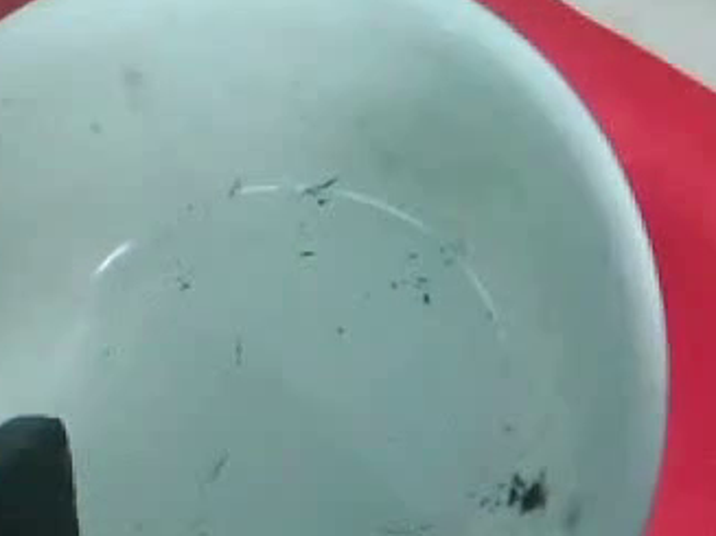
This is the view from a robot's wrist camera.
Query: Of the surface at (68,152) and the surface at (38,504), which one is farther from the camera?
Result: The surface at (68,152).
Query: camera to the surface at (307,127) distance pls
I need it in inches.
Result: About 7.3 in.
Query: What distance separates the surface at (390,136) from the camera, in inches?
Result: About 6.9 in.
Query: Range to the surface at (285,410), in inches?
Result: About 7.4 in.
